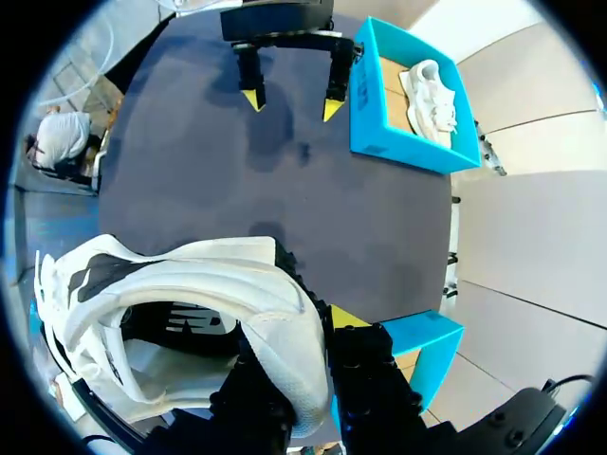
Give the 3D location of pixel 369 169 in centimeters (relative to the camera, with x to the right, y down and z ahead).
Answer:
(11.8, -14.4, 42.2)

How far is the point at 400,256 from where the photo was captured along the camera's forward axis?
0.459m

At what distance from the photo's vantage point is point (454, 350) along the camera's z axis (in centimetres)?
37.5

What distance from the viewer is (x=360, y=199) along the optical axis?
423 mm

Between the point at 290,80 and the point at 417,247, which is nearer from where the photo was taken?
the point at 290,80

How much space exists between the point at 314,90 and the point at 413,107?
0.263 meters

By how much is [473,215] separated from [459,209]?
16.6 centimetres

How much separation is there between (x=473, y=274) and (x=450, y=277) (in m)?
0.272

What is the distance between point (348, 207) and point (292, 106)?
0.840 feet

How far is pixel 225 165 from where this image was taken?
0.353 meters

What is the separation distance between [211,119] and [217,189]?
16.0 cm

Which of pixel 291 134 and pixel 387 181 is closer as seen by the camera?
pixel 291 134

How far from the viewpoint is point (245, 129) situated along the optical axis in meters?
0.355

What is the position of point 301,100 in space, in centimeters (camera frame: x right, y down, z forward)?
(-3.5, -29.8, 37.5)

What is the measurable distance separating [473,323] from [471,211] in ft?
3.043

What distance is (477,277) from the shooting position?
44.46 inches

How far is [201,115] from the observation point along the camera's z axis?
0.328 m

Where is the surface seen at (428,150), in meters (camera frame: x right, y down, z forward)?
(0.221, -0.165, 0.328)

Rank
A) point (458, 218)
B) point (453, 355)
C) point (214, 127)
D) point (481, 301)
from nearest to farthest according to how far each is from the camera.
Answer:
point (214, 127)
point (453, 355)
point (481, 301)
point (458, 218)

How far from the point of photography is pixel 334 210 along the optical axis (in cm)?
41.1

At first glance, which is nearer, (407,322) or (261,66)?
(261,66)

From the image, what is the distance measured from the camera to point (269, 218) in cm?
38.3

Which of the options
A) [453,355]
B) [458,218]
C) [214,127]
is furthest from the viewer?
[458,218]
